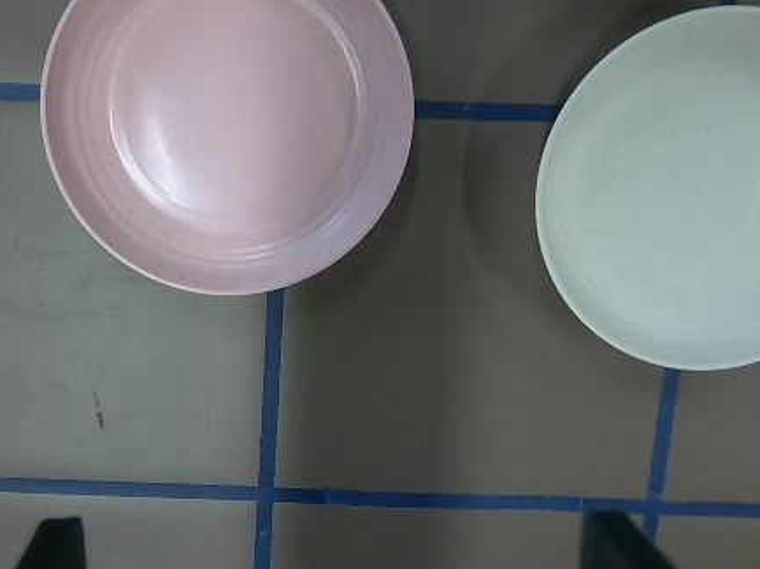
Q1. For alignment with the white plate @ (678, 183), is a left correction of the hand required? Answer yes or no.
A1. No

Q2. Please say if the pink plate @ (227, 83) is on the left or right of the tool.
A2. left

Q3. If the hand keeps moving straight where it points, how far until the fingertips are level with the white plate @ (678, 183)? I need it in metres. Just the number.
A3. 0.310

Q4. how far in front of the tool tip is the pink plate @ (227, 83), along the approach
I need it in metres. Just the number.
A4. 0.312

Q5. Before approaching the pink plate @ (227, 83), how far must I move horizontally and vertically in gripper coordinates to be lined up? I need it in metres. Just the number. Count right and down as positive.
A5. -0.034, -0.114

